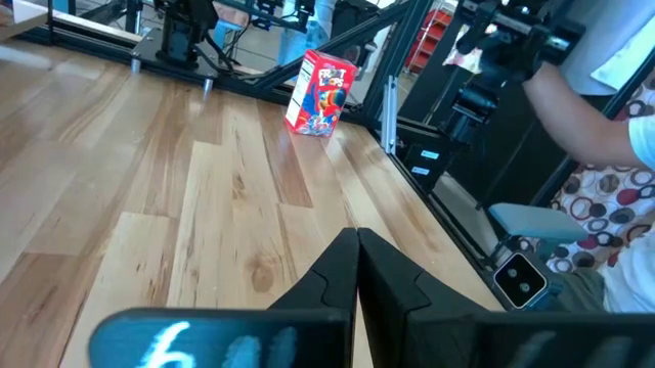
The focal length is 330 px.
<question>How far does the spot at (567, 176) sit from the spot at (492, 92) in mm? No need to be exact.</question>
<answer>My estimate is 1567 millimeters.</answer>
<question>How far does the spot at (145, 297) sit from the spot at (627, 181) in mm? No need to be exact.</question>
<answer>My estimate is 2031 millimeters.</answer>
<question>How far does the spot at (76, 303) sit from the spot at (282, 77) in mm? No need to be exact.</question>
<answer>My estimate is 478 millimeters.</answer>
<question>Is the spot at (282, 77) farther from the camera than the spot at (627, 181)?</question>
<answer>No.</answer>
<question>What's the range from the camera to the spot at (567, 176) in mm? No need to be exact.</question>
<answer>Around 1859 millimeters.</answer>
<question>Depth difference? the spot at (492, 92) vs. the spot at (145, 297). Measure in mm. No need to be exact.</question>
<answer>The gap is 461 millimeters.</answer>
